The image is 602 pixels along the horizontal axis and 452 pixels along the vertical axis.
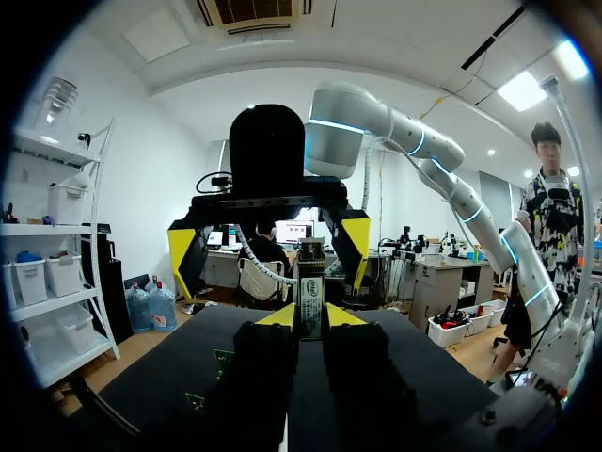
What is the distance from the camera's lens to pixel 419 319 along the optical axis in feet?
5.555

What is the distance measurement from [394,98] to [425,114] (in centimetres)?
48.1

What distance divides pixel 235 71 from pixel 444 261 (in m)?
2.903

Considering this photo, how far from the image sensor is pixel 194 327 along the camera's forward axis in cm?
43.2

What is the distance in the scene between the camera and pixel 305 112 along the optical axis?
2.191m

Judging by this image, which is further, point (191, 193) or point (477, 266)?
point (191, 193)

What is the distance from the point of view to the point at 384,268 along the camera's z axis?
2.635m

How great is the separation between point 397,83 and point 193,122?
8.786ft

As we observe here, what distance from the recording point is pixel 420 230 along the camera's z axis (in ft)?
9.830

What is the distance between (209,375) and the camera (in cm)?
26.3

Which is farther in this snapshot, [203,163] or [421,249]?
[203,163]

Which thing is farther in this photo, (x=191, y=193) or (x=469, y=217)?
(x=191, y=193)

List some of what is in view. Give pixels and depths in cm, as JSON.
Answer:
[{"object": "optical module", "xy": [309, 297], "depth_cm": 10.6}]

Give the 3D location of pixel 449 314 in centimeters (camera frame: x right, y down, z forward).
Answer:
(136.6, 83.2, 146.4)

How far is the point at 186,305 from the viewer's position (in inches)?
80.26

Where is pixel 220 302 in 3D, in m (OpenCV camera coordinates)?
(-1.238, 0.999, 2.407)

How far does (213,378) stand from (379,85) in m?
2.289

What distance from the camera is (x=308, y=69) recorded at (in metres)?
1.374
